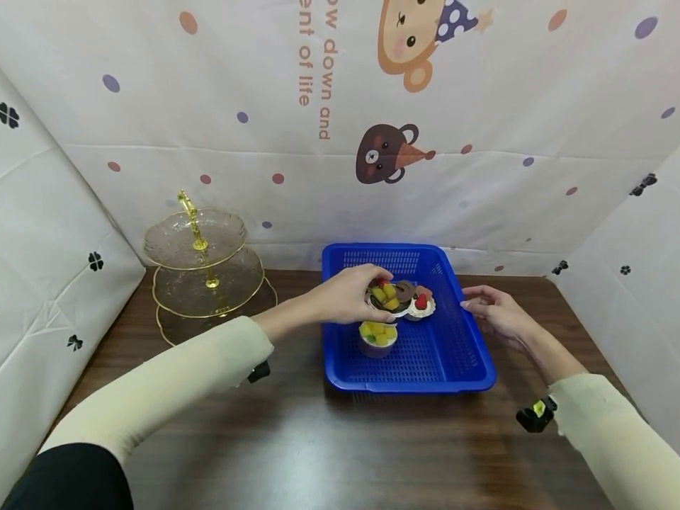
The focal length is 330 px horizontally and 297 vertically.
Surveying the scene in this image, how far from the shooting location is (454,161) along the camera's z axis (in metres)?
0.553

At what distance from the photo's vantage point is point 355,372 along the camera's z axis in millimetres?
609

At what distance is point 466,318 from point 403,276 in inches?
7.66

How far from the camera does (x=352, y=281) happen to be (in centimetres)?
46.0

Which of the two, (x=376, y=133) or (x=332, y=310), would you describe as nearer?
(x=332, y=310)

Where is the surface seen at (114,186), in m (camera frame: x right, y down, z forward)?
(-0.385, -0.129, 0.541)

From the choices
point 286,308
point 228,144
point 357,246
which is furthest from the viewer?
point 357,246

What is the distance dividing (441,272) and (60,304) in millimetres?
688

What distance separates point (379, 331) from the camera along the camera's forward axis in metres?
0.597

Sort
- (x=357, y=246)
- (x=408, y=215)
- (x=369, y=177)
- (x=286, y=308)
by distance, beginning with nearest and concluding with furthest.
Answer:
1. (x=286, y=308)
2. (x=369, y=177)
3. (x=408, y=215)
4. (x=357, y=246)

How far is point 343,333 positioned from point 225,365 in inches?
13.16

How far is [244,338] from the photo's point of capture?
1.211 feet

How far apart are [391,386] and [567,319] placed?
18.85 inches

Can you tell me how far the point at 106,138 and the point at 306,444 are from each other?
601mm

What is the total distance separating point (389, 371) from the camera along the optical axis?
61.5 cm

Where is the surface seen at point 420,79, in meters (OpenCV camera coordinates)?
(0.102, -0.248, 0.420)

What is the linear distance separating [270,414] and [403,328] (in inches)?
12.22

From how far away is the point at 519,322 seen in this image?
0.529 meters

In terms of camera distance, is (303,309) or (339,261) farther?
(339,261)

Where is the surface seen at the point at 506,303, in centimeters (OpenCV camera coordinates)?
(27.8, 9.0, 56.2)

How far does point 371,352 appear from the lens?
636mm

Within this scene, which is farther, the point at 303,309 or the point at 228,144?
the point at 228,144

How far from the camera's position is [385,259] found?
756 millimetres
